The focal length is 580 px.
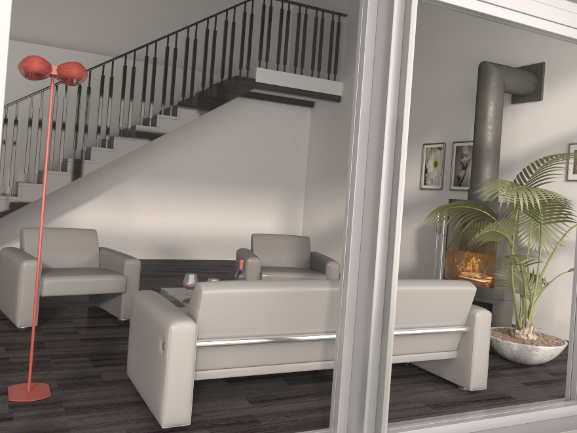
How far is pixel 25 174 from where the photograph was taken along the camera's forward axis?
7.25 meters

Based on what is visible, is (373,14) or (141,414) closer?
(373,14)

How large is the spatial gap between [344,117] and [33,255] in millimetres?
5471

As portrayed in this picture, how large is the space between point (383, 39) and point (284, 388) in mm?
2123

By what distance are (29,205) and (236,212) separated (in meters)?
3.11

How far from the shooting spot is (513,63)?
6.11 meters

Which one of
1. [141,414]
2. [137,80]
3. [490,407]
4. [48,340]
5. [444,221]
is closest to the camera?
[141,414]

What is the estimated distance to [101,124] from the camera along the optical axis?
854 centimetres

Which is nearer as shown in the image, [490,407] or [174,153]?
[490,407]

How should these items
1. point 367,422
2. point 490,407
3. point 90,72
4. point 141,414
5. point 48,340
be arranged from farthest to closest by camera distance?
point 90,72 > point 48,340 > point 490,407 > point 141,414 > point 367,422

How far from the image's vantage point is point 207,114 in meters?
9.26

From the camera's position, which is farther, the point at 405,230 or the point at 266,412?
the point at 405,230

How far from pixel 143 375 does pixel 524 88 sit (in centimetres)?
462

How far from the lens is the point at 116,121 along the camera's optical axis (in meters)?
8.63

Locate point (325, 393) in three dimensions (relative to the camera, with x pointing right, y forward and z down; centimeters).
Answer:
(22, 353, 106)

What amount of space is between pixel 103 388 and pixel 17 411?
50cm

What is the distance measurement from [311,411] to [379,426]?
0.59 meters

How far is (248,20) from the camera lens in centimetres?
1051

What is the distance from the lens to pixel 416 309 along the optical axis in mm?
3484

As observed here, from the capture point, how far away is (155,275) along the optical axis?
294 inches

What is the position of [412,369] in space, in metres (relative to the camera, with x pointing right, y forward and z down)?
(0.88, 4.15, 1.08)

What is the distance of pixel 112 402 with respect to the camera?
315cm

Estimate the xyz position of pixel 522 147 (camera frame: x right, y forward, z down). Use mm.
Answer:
(2427, 5965, -719)
